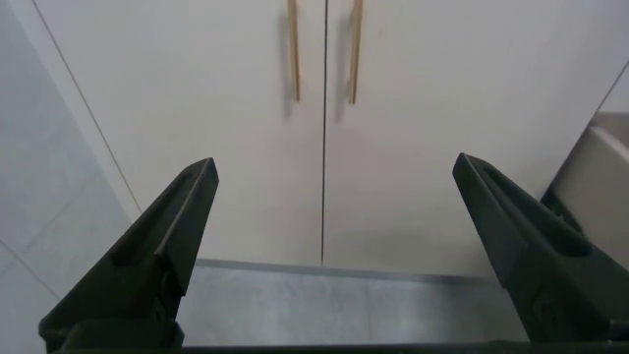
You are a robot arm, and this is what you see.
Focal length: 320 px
**Question:** Please compare the cupboard doors seen at (413, 147) and the spot at (383, 38) and say which is nearer to the camera.
**Answer:** the spot at (383, 38)

**Question:** is the spot at (346, 248) closer than 130cm to the camera
**Answer:** yep

**Question:** Is the spot at (414, 221) nearer the camera than the spot at (171, 91), or is it the reverse?
**Answer:** the spot at (171, 91)

**Question:** Tell me how far into the scene the spot at (229, 294) sits, measured from the camera. Measure in cm.
**Answer:** 82.6cm

**Question:** What's the camera depth reading for the spot at (364, 114), in cm?
**Answer:** 49.3cm

**Question:** Where along the depth axis is the spot at (272, 339), counting from the camera, in cm?
**Answer:** 74.1cm

